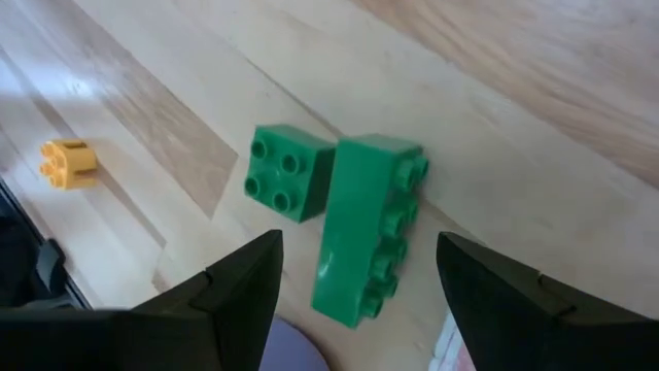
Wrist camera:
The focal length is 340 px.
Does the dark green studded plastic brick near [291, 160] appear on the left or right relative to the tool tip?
Left
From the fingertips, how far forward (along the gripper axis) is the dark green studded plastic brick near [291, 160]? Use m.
About 0.031 m
